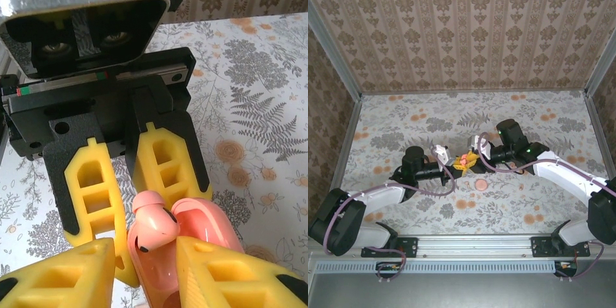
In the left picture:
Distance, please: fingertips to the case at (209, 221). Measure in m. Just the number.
0.027
